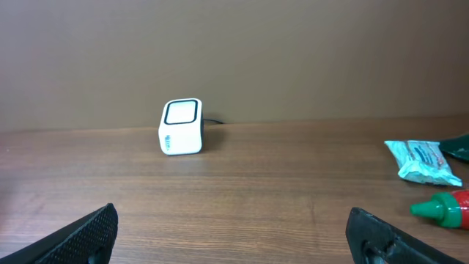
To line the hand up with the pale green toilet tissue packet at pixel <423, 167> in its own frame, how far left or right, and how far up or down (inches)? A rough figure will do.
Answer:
11 in to the right, then 5 in down
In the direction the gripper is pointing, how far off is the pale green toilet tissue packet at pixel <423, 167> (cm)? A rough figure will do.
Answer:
23 cm
